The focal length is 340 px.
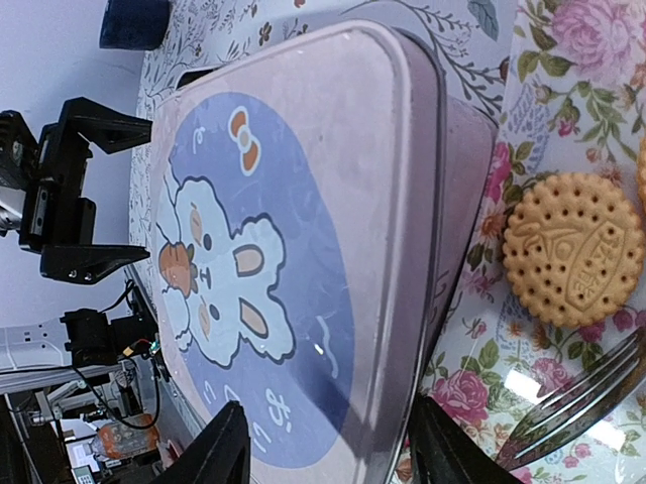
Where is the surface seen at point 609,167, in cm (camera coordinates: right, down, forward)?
(8.9, -2.2, 8.0)

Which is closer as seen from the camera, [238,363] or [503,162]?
[503,162]

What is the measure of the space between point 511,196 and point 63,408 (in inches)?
57.70

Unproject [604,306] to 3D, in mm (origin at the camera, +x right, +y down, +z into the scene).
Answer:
(82, 19, 77)

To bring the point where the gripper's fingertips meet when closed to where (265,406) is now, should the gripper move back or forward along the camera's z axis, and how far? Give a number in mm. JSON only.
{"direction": "forward", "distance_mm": 27}

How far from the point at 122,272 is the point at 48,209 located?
0.540m

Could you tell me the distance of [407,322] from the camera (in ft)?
0.254

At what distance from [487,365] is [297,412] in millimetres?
74

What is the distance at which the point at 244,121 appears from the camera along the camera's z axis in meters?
0.109

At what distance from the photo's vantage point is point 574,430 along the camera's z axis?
88 millimetres

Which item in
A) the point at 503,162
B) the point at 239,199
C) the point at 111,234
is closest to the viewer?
the point at 503,162

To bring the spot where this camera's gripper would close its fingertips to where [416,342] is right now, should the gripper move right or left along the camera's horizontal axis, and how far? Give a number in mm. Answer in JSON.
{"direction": "right", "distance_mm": 21}

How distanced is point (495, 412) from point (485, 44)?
0.145 m

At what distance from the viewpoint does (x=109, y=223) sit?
2.006 ft

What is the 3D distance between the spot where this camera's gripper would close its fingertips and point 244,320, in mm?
49

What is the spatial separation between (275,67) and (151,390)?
74.1 centimetres

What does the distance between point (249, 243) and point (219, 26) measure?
24.9 cm

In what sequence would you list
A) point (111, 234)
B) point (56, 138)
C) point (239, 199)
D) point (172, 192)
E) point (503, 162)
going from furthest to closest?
point (111, 234) → point (56, 138) → point (172, 192) → point (239, 199) → point (503, 162)

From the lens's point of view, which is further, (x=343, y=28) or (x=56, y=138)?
(x=56, y=138)

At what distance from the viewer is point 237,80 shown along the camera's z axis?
11.0 centimetres

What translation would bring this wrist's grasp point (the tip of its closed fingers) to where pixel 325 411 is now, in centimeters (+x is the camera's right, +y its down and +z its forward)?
(-0.1, -0.1, 0.0)

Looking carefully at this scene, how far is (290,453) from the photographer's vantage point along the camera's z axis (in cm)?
11.2

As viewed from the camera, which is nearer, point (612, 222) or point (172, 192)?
point (612, 222)

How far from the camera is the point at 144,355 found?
0.513 meters

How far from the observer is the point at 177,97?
15.3 centimetres

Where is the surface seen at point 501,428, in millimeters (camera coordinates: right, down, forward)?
(72, 77, 113)

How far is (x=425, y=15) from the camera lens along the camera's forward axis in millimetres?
123
